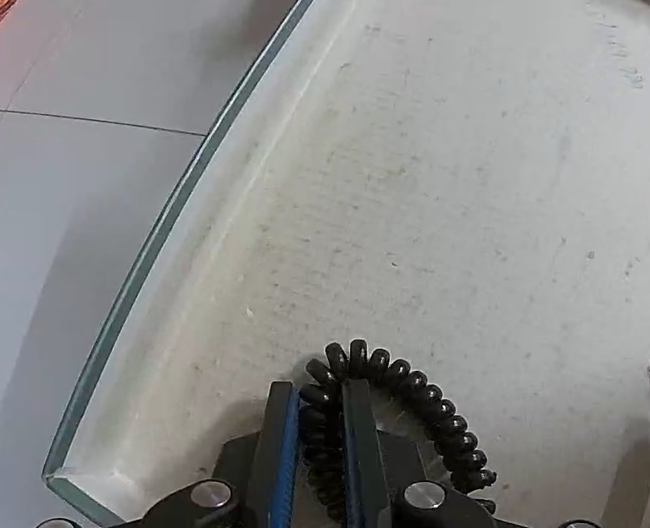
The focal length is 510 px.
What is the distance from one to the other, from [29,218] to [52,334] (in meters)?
0.227

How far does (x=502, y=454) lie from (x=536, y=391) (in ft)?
0.066

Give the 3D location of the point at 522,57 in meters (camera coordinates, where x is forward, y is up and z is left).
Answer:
(0.174, 0.079, -0.076)

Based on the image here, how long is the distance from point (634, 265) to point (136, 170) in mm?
811

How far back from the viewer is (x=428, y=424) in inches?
4.76

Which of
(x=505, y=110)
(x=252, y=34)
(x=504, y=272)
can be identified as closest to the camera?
(x=504, y=272)

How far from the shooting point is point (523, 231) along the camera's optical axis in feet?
0.482

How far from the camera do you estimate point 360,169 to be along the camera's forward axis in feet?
0.509

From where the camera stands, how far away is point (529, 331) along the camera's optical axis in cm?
13.6

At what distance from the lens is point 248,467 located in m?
0.088

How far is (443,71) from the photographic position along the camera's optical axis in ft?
0.559

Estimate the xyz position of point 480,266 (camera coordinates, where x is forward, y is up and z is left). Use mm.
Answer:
(143, -1, -45)

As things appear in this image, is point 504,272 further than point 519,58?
No

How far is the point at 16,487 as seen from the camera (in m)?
0.621

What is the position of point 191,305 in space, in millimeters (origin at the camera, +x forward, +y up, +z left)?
(138, -12, 37)

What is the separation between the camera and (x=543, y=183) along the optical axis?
15.3 centimetres

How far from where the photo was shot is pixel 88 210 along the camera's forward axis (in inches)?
31.10

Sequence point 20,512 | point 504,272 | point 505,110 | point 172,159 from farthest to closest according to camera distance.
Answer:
point 172,159, point 20,512, point 505,110, point 504,272

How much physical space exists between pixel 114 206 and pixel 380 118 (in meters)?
0.730

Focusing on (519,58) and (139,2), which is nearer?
(519,58)

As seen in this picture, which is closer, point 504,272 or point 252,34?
point 504,272

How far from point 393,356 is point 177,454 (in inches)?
2.51

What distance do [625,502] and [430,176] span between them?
0.382ft
